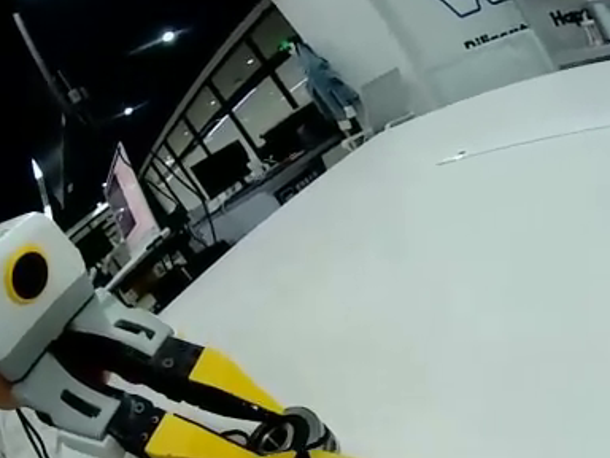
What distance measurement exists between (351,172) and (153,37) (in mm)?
3311

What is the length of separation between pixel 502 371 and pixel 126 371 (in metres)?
0.18

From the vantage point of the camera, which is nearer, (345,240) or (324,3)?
(345,240)

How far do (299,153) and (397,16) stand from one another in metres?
1.27

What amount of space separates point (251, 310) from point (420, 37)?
2.39 meters

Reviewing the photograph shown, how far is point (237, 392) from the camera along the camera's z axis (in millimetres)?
137

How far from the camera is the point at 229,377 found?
142 mm

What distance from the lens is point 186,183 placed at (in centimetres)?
435.2

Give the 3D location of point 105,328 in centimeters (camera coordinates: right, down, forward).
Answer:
(-10.0, 4.6, 14.3)

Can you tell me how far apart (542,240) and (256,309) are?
270mm

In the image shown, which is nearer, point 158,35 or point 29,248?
point 29,248

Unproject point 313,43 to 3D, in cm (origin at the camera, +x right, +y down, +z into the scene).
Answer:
(7.8, -143.1, 230.8)

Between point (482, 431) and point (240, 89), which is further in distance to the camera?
point (240, 89)

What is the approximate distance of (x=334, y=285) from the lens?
285 mm

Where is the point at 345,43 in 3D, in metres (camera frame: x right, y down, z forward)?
(0.298, -1.365, 2.186)

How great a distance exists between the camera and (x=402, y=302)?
0.20 meters

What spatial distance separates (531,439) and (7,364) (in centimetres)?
20.4

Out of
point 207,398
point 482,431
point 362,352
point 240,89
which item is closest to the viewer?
point 482,431

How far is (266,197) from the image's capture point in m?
2.18

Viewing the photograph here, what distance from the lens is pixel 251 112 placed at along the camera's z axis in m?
3.82

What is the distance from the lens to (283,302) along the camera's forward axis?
31.2 cm

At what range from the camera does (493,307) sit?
152 millimetres

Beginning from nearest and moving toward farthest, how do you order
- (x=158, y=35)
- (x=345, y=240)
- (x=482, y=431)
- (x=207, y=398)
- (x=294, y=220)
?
(x=482, y=431), (x=207, y=398), (x=345, y=240), (x=294, y=220), (x=158, y=35)
